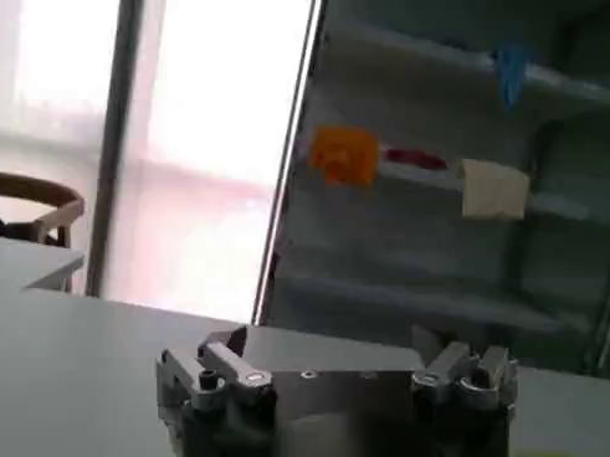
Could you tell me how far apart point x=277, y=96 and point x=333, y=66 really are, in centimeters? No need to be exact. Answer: 28 cm.
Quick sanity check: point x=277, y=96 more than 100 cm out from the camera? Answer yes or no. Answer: Yes.
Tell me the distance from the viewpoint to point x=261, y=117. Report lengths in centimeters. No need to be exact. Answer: 164 cm.
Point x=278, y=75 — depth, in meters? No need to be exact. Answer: 1.61 m.
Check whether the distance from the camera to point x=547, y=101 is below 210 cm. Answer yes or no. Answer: Yes.
